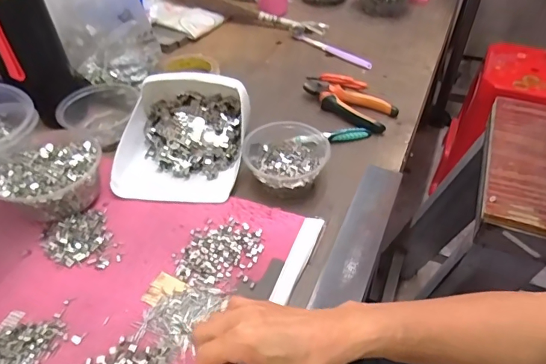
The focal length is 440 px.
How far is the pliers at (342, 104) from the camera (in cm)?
67.6
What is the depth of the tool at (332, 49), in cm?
82.4
